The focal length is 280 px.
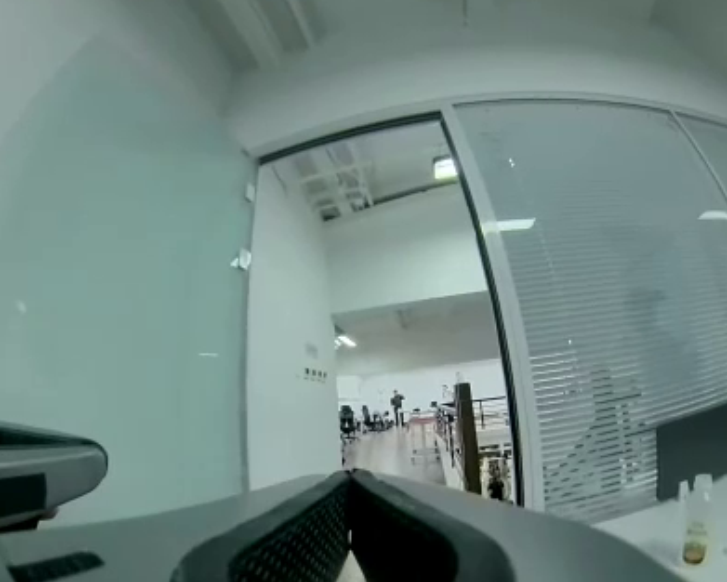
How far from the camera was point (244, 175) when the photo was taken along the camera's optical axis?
4.477 ft

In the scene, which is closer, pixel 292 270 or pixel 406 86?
pixel 406 86

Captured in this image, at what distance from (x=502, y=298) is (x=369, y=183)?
237.3 centimetres

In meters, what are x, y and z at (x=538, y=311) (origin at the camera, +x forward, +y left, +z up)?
(0.765, -0.522, -0.050)

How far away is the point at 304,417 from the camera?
6.275ft

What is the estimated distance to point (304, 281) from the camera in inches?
95.62

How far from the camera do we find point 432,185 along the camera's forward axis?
2.938 meters

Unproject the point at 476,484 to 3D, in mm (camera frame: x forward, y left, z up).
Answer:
(1983, -1002, -1632)

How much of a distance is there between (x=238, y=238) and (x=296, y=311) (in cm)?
100.4

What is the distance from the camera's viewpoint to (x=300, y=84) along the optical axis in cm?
143.6

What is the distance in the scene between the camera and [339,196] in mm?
2902

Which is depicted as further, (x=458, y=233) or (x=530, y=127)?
(x=458, y=233)

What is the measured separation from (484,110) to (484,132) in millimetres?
147

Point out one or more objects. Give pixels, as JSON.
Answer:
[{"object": "door", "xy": [95, 298]}]

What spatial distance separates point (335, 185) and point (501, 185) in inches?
81.50

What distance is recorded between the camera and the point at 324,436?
217.8cm

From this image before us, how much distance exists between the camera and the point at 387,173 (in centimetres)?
274.8

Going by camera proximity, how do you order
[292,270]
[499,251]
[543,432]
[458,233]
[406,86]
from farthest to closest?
[458,233] → [292,270] → [406,86] → [499,251] → [543,432]
